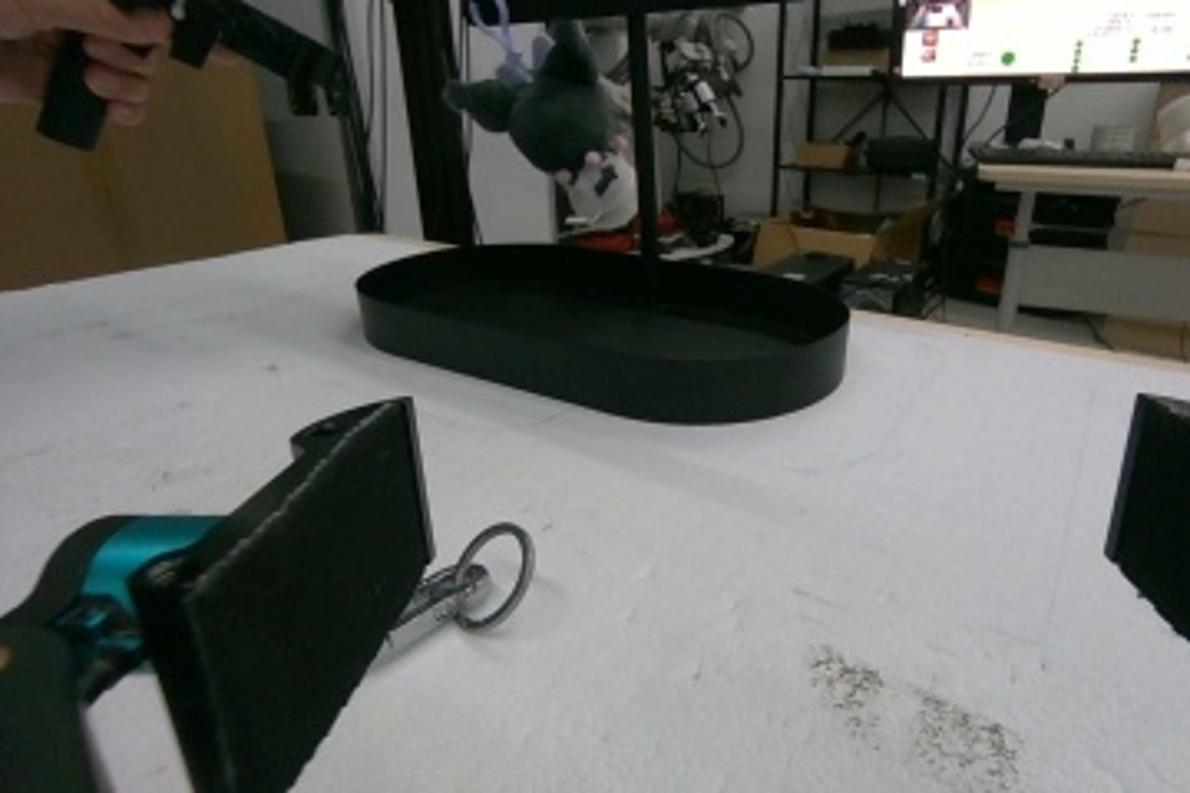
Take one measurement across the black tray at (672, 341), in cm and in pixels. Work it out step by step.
Actual size ≈ 25.3 cm
Endpoints: (362, 302), (841, 363)
Size in the image = √((841 − 362)² + (363 − 302)²) = 483 px
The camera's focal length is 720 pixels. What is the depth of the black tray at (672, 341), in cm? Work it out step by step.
Depth = focal length × actual size / size in the image = 720 × 25.3 / 483 = 37.7 cm
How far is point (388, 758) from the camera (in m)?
0.156
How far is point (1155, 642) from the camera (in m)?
0.188
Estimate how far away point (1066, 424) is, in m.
0.312
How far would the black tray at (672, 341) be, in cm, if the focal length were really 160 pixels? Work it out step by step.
Depth = focal length × actual size / size in the image = 160 × 25.3 / 483 = 8.4 cm
